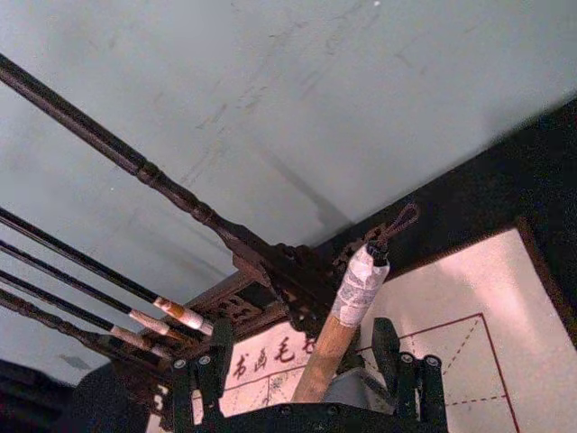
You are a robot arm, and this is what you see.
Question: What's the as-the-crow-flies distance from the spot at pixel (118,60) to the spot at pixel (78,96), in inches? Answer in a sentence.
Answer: The estimated distance from the spot at pixel (78,96) to the spot at pixel (118,60) is 2.3 in.

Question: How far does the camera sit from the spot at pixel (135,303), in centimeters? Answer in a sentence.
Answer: From the lens, the spot at pixel (135,303) is about 56.3 cm away.

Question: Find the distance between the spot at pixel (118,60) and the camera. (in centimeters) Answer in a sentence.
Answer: From where the picture was taken, the spot at pixel (118,60) is about 28.8 cm away.

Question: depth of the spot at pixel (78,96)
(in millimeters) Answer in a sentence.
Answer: The spot at pixel (78,96) lies at roughly 316 mm from the camera.

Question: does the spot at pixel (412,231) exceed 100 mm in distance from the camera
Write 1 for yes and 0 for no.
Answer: 1

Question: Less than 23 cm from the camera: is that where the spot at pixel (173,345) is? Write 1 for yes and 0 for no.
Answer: 0

